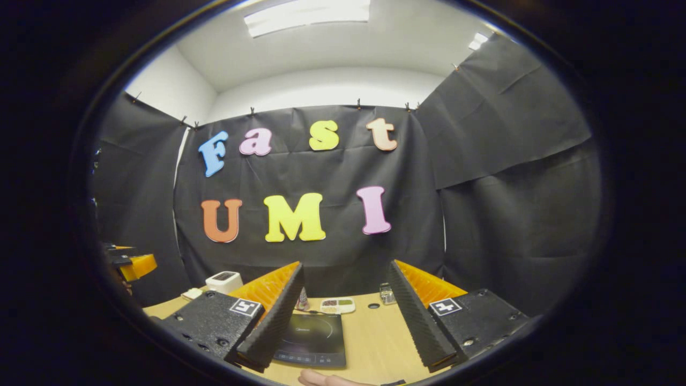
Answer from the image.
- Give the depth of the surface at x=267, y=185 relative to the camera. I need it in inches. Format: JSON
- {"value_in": 39.7}
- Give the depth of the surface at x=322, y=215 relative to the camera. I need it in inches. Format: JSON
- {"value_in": 39.9}
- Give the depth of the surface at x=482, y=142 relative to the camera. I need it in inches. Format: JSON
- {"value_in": 24.1}
